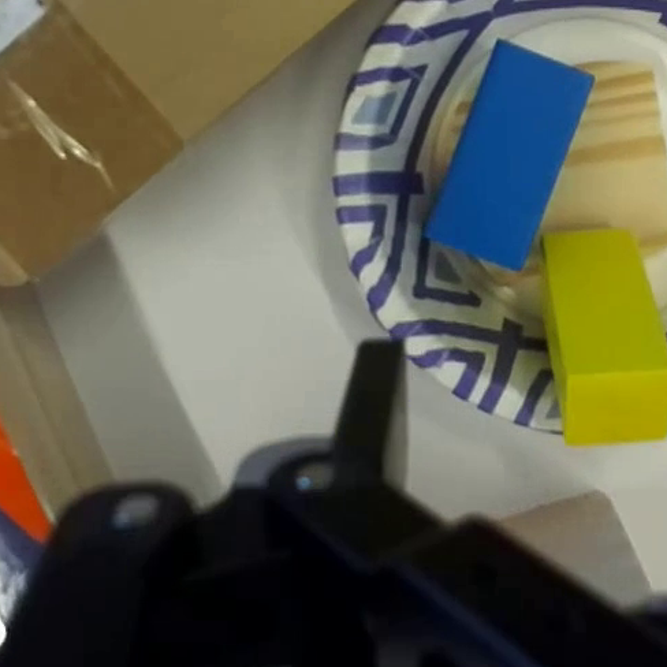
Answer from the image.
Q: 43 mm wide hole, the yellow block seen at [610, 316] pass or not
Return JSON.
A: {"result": true}
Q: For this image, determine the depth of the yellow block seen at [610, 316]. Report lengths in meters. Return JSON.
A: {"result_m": 0.276}
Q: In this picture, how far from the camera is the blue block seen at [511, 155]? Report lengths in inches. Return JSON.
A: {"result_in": 11.0}
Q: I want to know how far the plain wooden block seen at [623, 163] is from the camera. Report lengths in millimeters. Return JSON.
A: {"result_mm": 310}
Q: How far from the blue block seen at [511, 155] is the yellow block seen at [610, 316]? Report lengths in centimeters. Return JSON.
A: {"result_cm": 5.2}
